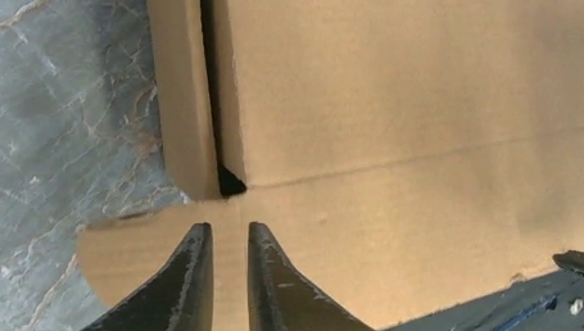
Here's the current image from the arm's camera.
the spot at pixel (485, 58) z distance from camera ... 22.1 centimetres
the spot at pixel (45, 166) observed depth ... 21.5 centimetres
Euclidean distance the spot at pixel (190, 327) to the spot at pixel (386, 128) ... 13.0 centimetres
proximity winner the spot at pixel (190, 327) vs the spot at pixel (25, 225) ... the spot at pixel (190, 327)
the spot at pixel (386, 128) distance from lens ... 19.7 centimetres
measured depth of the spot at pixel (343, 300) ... 19.2 centimetres
